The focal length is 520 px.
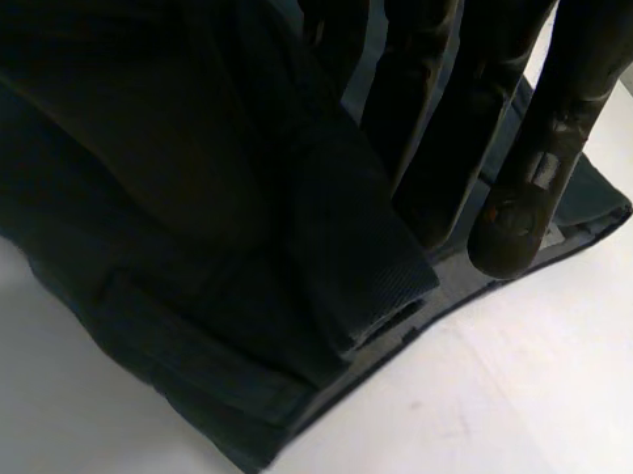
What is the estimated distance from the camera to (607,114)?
52.1 centimetres

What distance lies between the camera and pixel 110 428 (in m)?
0.142

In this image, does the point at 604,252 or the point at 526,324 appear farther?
the point at 604,252

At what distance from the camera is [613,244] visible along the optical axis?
1.212 ft

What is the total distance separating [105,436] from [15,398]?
0.025 metres

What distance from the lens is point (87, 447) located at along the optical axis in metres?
0.138

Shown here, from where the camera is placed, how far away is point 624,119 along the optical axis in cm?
55.2

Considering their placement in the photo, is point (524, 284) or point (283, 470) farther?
point (524, 284)

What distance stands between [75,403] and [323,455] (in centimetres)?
7.8

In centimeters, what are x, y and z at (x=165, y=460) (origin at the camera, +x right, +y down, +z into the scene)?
(-4.3, 6.3, 14.5)

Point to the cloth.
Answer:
(232,255)

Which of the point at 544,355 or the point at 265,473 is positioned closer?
the point at 265,473

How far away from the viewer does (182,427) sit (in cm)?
15.2

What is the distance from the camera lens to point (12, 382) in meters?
0.138

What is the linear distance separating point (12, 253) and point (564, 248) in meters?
0.284

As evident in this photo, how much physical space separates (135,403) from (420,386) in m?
0.109

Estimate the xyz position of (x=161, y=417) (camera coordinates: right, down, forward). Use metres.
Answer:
(-0.045, 0.053, 0.150)

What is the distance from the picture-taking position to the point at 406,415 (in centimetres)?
19.3
